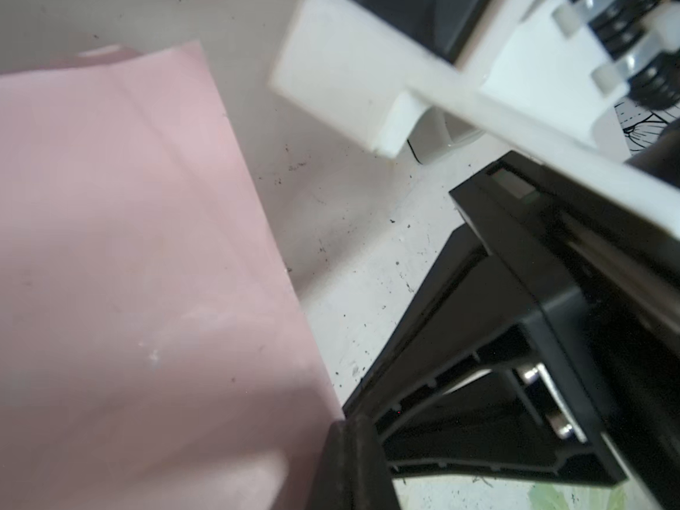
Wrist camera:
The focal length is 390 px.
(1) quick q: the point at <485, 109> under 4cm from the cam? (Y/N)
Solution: N.
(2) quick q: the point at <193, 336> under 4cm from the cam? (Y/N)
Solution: N.
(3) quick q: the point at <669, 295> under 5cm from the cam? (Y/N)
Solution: N.
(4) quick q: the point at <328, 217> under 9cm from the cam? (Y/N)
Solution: N.
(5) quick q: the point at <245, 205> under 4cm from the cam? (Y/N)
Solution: N.
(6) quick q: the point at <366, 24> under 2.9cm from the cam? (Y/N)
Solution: N.
